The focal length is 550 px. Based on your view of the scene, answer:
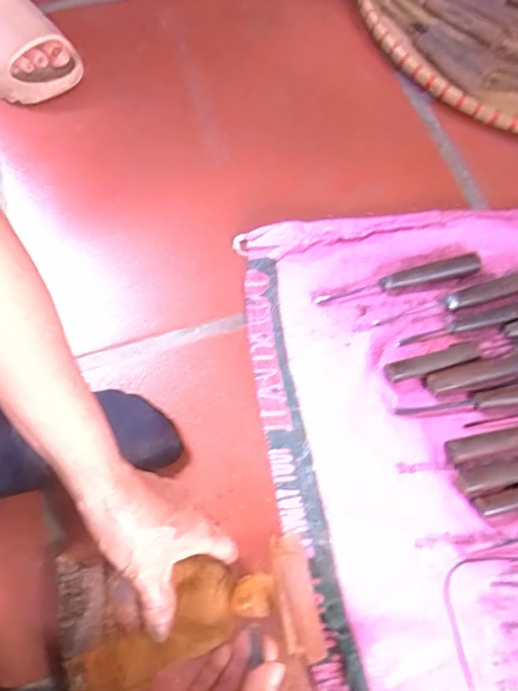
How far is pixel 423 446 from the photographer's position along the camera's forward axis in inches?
19.72

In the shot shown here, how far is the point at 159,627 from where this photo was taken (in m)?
0.376

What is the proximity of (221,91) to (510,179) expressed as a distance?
356mm

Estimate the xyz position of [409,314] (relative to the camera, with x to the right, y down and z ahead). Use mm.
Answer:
(151, -31, 554)

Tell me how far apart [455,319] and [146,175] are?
39.4 centimetres

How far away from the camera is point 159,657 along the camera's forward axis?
388mm

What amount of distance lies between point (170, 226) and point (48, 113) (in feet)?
0.635

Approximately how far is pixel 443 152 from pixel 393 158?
0.197 feet

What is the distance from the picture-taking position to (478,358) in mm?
532

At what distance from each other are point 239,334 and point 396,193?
25.6cm

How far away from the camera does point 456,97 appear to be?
2.100ft

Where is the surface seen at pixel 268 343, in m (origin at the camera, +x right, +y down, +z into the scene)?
(0.009, -0.002, 0.544)

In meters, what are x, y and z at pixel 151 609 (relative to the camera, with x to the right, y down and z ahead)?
(-0.073, 0.178, 0.371)

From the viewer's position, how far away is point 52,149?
0.672 m

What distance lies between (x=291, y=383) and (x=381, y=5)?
1.780ft

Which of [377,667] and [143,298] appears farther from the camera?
[143,298]

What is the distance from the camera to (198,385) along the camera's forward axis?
0.526 m

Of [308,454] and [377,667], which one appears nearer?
[377,667]

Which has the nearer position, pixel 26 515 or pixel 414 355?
pixel 26 515

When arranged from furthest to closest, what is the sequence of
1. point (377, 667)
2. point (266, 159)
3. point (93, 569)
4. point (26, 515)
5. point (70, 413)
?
point (266, 159) → point (26, 515) → point (377, 667) → point (93, 569) → point (70, 413)

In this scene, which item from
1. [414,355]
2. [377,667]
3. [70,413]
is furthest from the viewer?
[414,355]

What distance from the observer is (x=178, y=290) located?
70.0 cm

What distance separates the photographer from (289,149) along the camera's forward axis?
26.04 inches
